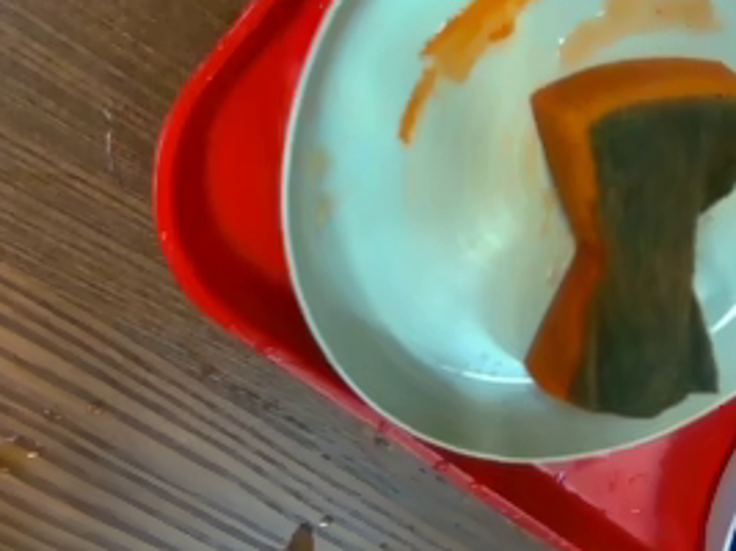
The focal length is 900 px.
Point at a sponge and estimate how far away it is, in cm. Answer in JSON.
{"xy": [649, 125], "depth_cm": 21.3}
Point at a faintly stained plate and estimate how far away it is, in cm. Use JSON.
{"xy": [428, 241], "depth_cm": 24.5}
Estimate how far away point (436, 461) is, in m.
0.271
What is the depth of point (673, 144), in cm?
21.5
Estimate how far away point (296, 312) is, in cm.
24.7
